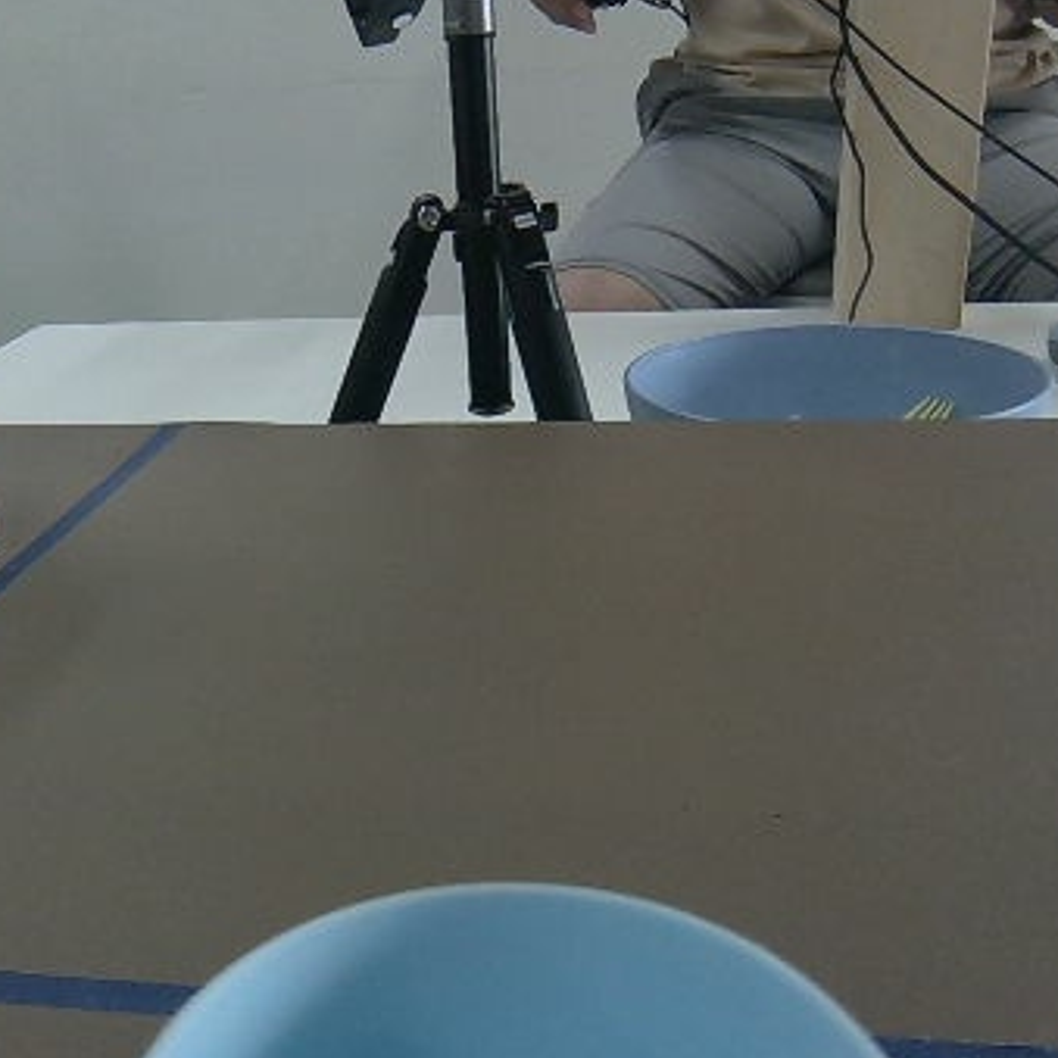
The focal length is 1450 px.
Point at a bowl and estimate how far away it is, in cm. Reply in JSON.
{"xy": [831, 369], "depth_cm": 76.6}
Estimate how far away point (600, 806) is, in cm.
35.0
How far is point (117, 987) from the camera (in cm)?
30.0
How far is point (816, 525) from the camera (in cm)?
50.3
